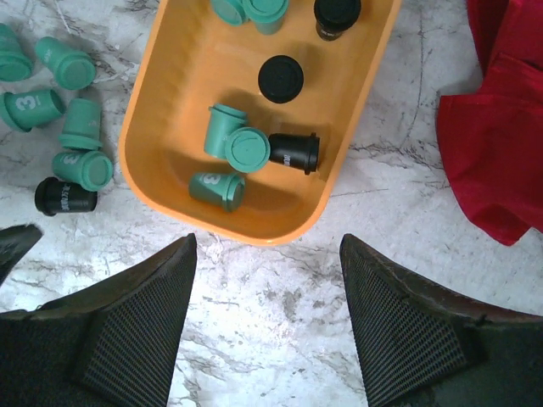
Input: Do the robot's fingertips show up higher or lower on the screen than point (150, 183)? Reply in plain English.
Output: In the image, the robot's fingertips appear lower than point (150, 183).
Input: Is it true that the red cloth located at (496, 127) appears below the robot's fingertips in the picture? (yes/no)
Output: No.
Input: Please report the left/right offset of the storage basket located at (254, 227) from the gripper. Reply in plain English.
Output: In the left-right direction, the storage basket located at (254, 227) is displaced from the claw by 9 millimeters to the left.
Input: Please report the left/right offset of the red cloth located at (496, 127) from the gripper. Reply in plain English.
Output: In the left-right direction, the red cloth located at (496, 127) is displaced from the claw by 195 millimeters to the right.
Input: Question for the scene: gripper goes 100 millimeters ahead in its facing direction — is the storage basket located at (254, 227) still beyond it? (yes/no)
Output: no
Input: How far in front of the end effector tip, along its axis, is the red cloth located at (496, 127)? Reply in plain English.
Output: Along the gripper's pointing direction, the red cloth located at (496, 127) lies ahead of the fingertips by 148 millimeters.
